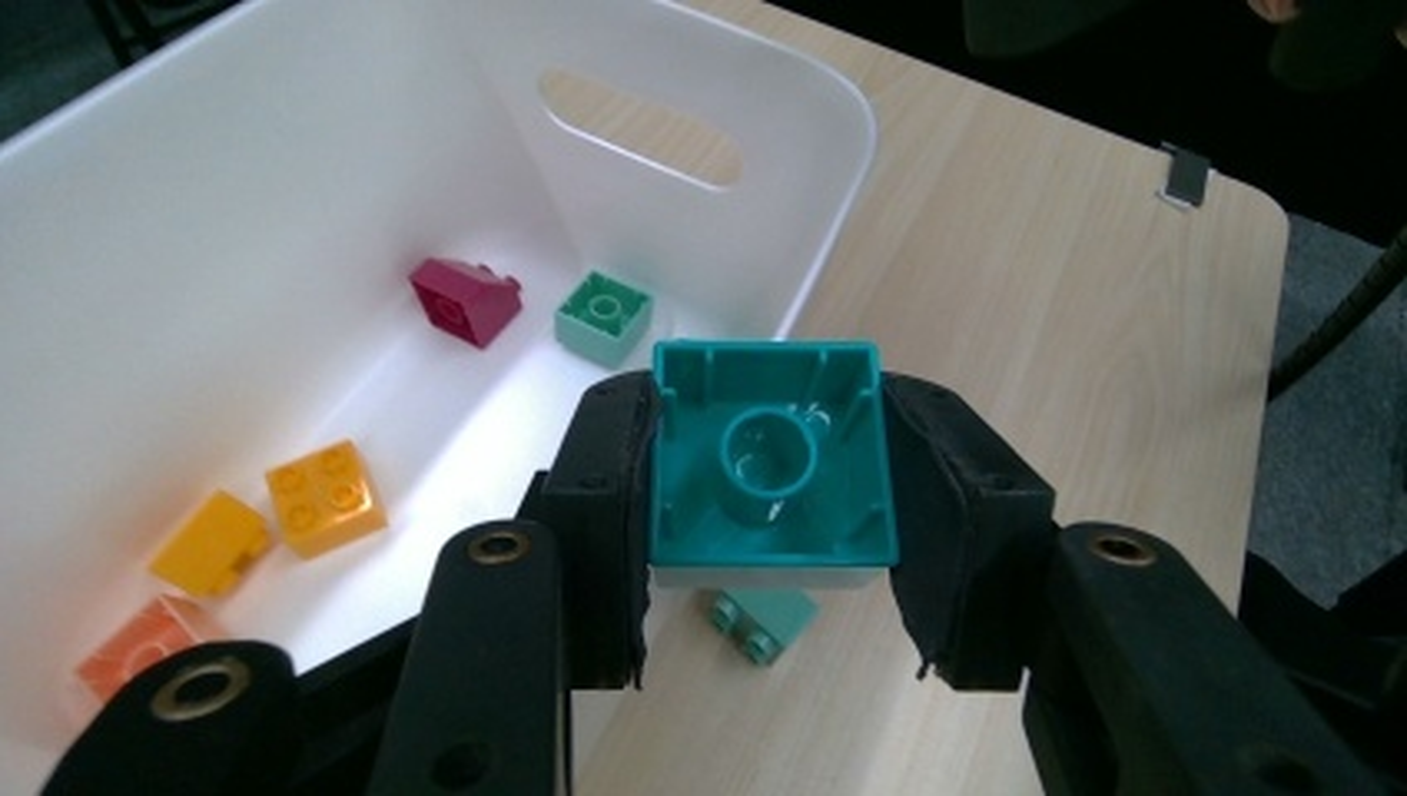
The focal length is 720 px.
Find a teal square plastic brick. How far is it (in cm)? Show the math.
Pixel: (602, 313)
Opposite edges: (564, 299), (641, 338)
Size in the image = √((641 − 564)² + (338 − 299)²) = 86 px
Real size ≈ 3.7 cm
Distance from the camera = focal length × real size ÷ size in the image = 720 × 3.7 ÷ 86 = 31.0 cm
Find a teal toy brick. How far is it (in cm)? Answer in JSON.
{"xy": [764, 618], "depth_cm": 24.3}
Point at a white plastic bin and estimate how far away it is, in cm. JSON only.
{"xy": [330, 144], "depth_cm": 24.9}
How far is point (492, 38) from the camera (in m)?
0.26
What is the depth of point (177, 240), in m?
0.22
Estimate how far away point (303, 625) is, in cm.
25.6
